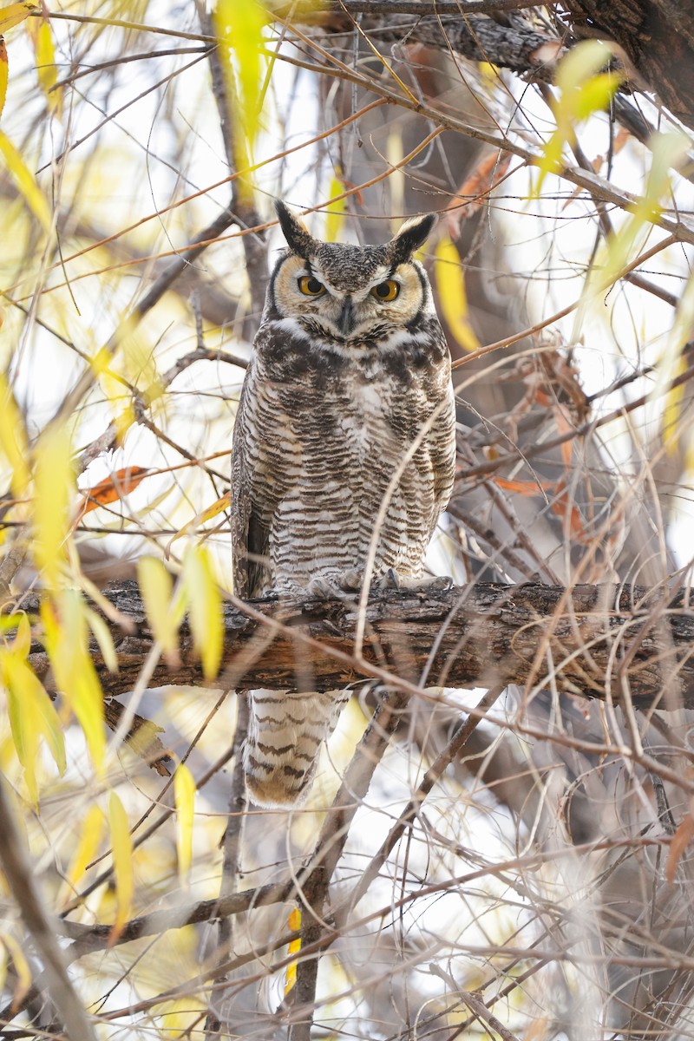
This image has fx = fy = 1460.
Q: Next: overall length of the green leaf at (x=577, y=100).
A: Somewhere around 9.6 centimeters.
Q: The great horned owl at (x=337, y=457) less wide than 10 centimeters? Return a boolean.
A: false
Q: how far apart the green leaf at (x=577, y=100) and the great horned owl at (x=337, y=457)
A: They're about 49.8 centimeters apart.
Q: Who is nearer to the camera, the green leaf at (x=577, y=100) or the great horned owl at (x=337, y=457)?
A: Should be the green leaf.
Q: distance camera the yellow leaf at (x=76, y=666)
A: Estimated at 77.5 centimeters.
